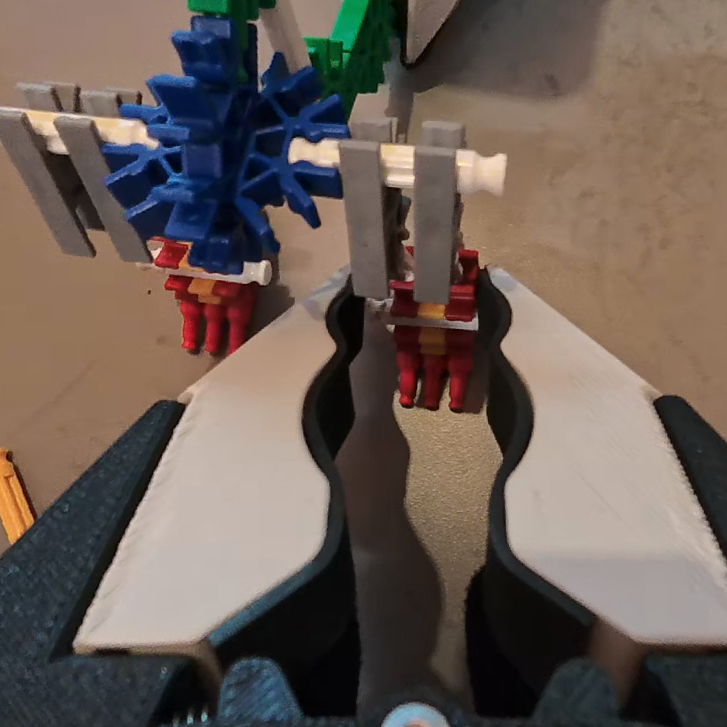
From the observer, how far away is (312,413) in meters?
0.094

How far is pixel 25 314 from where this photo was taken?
188mm

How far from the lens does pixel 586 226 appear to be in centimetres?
16.0

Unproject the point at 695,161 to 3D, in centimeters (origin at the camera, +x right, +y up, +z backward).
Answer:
(9.1, 5.5, -15.8)

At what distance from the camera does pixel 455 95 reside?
0.579 ft

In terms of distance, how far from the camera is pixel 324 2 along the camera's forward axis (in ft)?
0.630

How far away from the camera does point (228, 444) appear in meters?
0.089

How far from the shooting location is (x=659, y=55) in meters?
0.166

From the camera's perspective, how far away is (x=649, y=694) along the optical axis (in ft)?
0.197

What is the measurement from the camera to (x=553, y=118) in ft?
0.553
